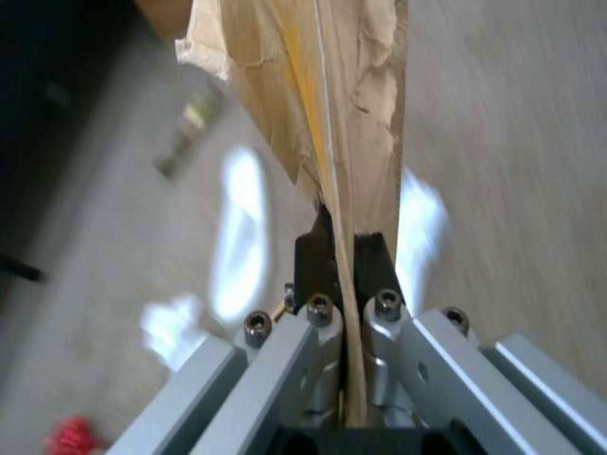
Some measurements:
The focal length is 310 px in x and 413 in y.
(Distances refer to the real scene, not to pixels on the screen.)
1. Pixel (204,115) is how far from pixel (427,235)?
54.3 centimeters.
2. Can you tell how far pixel (204,115) is from the camera?
71.2 centimeters.
3. For this image, is pixel (190,287) less than 44 centimeters away from the camera? (yes/no)
No.
